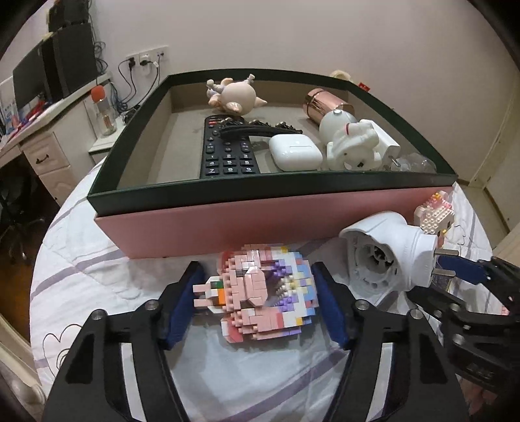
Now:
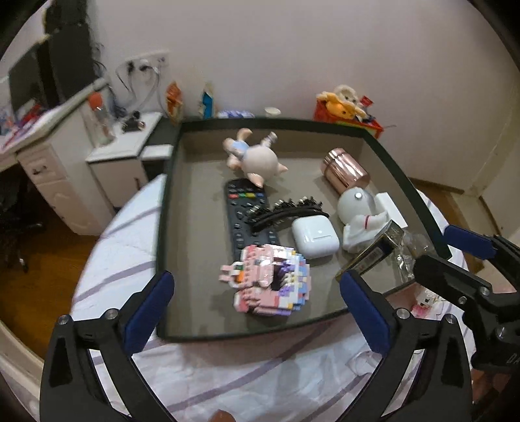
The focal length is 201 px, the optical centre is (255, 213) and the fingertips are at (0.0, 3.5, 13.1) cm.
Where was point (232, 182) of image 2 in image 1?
[213, 116]
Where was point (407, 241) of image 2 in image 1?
[401, 160]
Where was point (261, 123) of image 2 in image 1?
[243, 74]
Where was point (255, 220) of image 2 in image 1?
[227, 129]
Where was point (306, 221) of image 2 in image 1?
[284, 137]
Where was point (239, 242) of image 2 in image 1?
[210, 152]
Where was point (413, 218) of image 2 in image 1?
[405, 144]
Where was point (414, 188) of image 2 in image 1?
[402, 119]
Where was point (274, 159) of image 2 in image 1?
[252, 91]
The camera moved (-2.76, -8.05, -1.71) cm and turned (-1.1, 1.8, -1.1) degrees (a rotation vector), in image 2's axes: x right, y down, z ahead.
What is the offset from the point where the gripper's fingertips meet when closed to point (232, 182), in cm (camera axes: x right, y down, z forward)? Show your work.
In image 1: (213, 116)
Lens distortion: too large to triangulate
Depth by eye: about 22.0 cm
Right of the camera = (x - centre x) * depth / focal length = (232 - 255) * 22.0 / 201 = -2.5 cm
Down from the camera = (y - centre y) * depth / focal length = (182 - 213) * 22.0 / 201 = -3.4 cm
Offset = (right, down, depth) - fingertips = (-2.5, -3.4, 22.0) - (0.0, 3.5, 13.1) = (-2.5, -6.9, 8.9) cm
Between the fingers? no
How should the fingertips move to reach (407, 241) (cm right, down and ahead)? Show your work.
In image 1: (401, 160)
Lens distortion: too large to triangulate
Depth by eye: about 16.9 cm
Right of the camera: about 16.3 cm
Down from the camera: about 3.1 cm
Offset = (right, down, depth) - fingertips = (16.3, 3.1, 16.9) - (0.0, 3.5, 13.1) = (16.3, -0.4, 3.8) cm
Between the fingers? no
